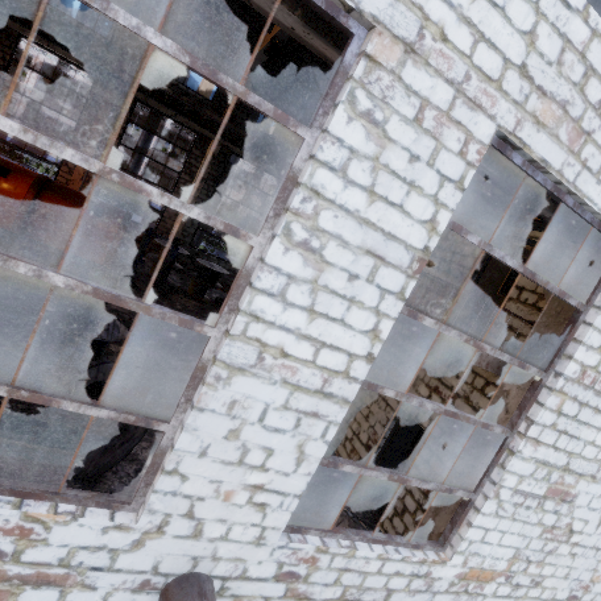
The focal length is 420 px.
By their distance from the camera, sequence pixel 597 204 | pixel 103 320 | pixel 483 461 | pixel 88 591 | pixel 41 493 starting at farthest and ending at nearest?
1. pixel 103 320
2. pixel 483 461
3. pixel 597 204
4. pixel 88 591
5. pixel 41 493

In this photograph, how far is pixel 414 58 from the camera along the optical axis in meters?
3.70

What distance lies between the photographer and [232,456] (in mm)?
4405

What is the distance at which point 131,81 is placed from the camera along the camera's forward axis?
58.8 ft

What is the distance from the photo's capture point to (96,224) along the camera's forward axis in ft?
52.5

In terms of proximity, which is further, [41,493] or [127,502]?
[127,502]

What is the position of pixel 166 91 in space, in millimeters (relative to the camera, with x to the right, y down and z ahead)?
(-5638, -8905, 18415)

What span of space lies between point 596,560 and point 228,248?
124 ft

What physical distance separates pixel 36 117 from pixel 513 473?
2602 inches

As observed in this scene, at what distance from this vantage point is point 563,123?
4.36 meters

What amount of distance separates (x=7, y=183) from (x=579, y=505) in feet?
59.6

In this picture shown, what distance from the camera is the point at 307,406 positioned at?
14.7 ft

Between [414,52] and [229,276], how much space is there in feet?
64.1

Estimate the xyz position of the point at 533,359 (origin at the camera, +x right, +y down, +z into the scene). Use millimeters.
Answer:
(3715, 937, 6480)

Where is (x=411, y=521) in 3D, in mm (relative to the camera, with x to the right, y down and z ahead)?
(2149, 4221, 7928)

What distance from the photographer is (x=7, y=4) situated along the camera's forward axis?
53.1 ft

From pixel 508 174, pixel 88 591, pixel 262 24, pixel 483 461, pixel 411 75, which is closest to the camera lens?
pixel 411 75

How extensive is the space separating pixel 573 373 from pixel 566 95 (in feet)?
11.9

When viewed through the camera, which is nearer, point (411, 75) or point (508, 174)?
point (411, 75)

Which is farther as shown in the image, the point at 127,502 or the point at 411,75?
the point at 127,502

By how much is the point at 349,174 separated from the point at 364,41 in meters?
1.14

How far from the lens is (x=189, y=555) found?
4621 mm

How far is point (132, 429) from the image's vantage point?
6818 mm
